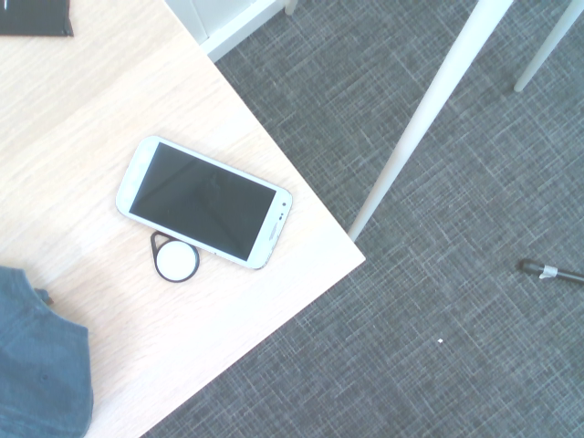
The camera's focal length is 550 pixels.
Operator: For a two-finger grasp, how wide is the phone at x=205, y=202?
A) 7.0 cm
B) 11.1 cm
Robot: A
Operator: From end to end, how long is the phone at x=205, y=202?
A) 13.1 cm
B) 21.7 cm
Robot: A
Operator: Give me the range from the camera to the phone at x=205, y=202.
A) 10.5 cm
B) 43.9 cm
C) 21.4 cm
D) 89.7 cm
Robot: B
